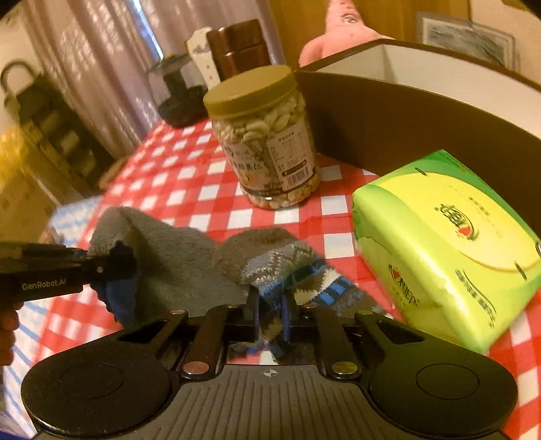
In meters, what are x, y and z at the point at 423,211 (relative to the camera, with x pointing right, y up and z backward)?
(0.092, 0.013, -0.132)

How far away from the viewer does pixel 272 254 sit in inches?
5.85

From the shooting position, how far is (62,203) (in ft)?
4.497

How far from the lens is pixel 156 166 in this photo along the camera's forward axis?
43.3 cm

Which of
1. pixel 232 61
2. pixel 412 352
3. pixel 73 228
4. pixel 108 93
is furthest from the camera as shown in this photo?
pixel 108 93

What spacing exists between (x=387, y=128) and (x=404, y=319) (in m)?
0.176

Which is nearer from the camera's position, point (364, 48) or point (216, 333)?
point (216, 333)

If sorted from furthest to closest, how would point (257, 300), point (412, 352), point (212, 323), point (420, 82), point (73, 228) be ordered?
point (73, 228), point (420, 82), point (257, 300), point (212, 323), point (412, 352)

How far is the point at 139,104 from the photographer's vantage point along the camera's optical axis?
56.36 inches

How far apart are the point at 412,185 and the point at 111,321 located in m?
0.322

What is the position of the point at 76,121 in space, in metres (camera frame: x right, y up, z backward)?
(-1.629, 0.945, -1.509)

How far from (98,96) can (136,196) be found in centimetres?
170.2

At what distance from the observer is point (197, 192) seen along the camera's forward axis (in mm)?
346

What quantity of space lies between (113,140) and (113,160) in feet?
0.772

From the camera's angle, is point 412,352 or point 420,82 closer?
point 412,352

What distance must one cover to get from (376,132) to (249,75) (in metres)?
0.145

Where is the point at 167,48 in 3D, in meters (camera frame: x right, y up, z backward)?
(-0.618, 1.109, -1.124)

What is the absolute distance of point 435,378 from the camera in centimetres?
5.0

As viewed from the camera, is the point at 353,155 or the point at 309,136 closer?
the point at 309,136

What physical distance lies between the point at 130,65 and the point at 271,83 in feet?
5.378

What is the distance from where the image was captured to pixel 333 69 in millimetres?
279

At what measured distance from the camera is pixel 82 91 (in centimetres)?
130.2

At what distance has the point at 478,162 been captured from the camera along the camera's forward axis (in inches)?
6.15
